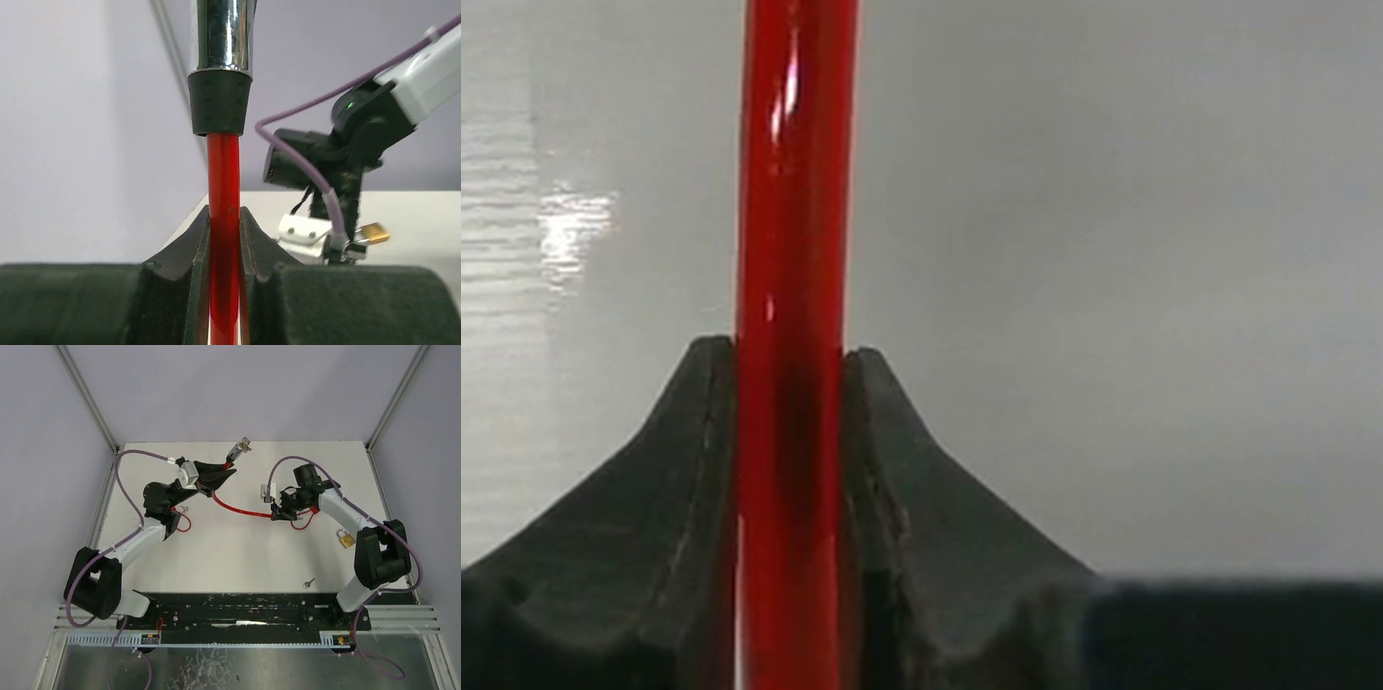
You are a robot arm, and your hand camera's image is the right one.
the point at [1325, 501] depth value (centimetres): 27.5
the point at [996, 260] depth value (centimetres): 25.2
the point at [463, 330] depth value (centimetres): 23.3
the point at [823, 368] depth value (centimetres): 13.2
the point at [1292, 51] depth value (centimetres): 25.7
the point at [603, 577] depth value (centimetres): 7.9
